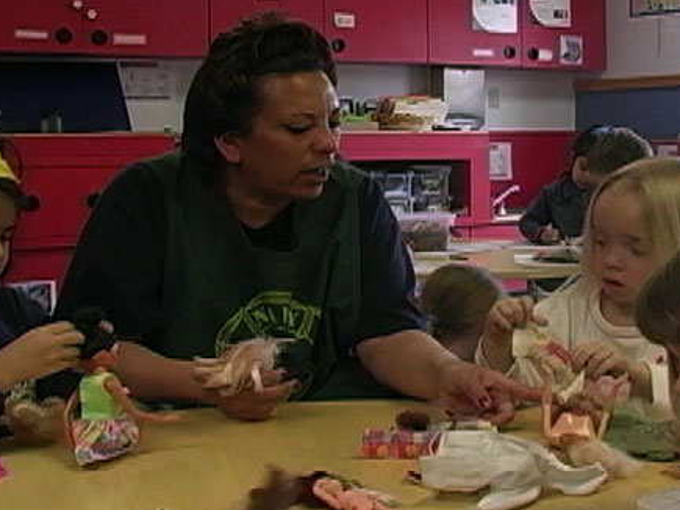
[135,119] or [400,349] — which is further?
[135,119]

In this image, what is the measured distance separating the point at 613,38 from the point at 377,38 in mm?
1638

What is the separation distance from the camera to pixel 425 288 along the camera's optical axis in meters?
2.74

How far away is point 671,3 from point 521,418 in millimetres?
4953

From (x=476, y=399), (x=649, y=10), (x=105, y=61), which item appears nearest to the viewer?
(x=476, y=399)

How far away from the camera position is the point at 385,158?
5.13 meters

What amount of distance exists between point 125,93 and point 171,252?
10.8 feet

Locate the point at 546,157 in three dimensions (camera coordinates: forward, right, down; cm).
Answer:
(635, 115, -54)

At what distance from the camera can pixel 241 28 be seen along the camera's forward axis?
73.5 inches

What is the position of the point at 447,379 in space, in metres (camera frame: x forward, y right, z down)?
(1.58, 0.15, 0.17)

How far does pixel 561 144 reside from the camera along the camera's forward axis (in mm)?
6422

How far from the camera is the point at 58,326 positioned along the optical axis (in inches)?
52.4

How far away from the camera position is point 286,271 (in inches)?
69.4

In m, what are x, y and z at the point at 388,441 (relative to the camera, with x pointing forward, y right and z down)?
(1.34, 0.06, 0.22)

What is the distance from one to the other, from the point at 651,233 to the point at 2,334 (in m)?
1.03

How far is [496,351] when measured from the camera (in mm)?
1755

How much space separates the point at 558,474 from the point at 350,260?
2.23 feet

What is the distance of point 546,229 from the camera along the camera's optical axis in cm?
450

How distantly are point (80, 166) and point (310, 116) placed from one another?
254cm

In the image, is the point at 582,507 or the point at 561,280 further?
the point at 561,280

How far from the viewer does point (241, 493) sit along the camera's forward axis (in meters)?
1.19

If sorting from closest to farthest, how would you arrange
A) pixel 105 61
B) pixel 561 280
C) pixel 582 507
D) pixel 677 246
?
pixel 582 507
pixel 677 246
pixel 561 280
pixel 105 61

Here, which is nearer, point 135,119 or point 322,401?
point 322,401
